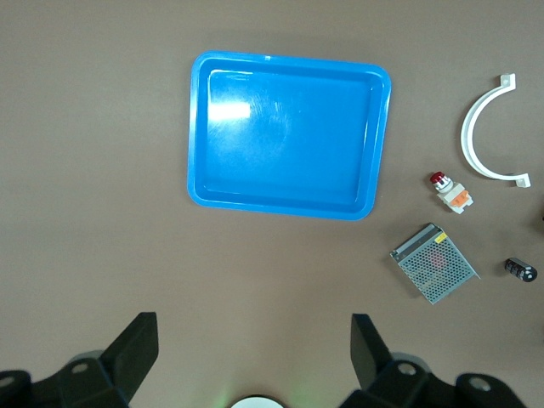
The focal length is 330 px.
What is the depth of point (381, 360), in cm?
11.4
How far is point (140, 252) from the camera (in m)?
0.64
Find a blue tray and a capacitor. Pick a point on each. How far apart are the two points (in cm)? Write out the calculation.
Blue tray: at (286, 129), depth ≈ 58.8 cm
Capacitor: at (516, 267), depth ≈ 59.8 cm
Offset across the image ≈ 49.0 cm
Depth offset = 59.8 − 58.8 = 1.0 cm
Distance = √(offset across the image² + depth offset²) = √(49.0² + 1.0²) = 49.0 cm
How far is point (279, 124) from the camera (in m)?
0.59
